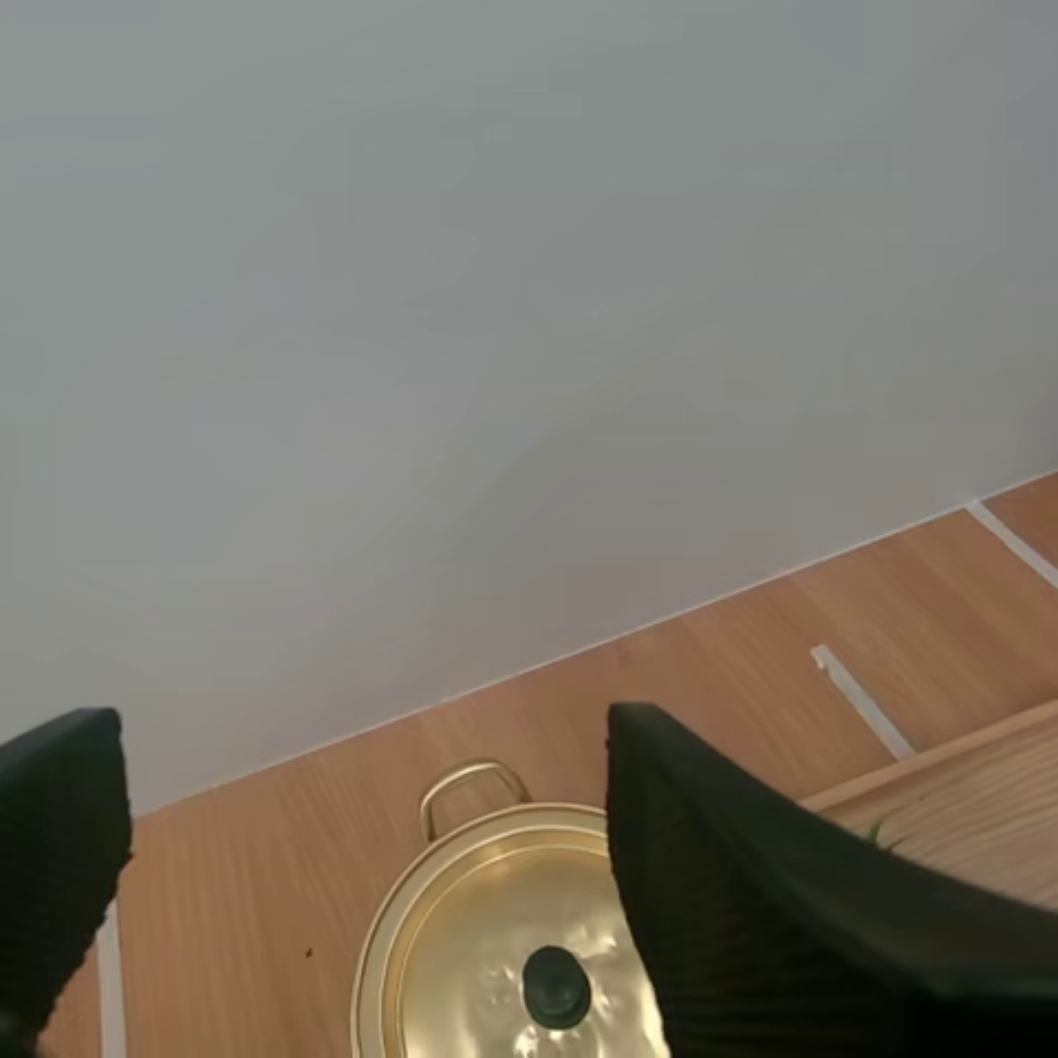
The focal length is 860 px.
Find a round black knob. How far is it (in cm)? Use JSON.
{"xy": [556, 981], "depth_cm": 33.8}
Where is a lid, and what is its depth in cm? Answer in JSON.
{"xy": [497, 953], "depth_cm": 36.9}
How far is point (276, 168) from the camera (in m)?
0.278
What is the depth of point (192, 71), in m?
0.250
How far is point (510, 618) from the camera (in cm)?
50.9
